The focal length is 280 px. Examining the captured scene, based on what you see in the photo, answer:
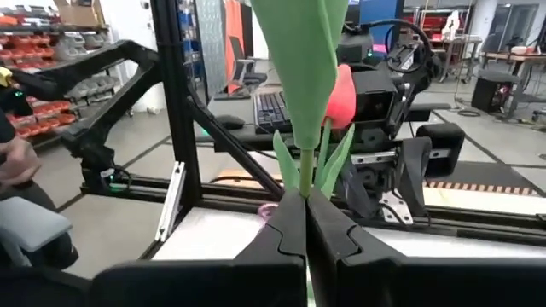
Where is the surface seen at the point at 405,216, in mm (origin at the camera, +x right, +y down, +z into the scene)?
(242, 113, 516)

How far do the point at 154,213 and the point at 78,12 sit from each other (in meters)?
2.937

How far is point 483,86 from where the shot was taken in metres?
4.092

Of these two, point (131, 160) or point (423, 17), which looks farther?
point (423, 17)

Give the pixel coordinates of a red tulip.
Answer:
[342, 94]

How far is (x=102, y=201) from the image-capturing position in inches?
79.77

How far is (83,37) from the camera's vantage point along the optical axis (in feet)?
10.780

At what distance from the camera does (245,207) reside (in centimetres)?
56.9

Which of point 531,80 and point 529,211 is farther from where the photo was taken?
point 531,80

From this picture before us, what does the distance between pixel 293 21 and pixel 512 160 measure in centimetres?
343.0

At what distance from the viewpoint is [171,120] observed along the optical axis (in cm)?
51.1

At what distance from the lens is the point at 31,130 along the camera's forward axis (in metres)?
2.852

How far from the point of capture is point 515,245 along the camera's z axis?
476mm

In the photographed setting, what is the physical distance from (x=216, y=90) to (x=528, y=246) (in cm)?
413.4

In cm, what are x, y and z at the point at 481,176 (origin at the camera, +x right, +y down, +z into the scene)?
(176.9, 17.4, 236.3)

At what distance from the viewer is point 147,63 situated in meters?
0.645

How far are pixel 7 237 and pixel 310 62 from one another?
857 mm

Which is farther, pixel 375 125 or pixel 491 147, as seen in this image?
pixel 491 147
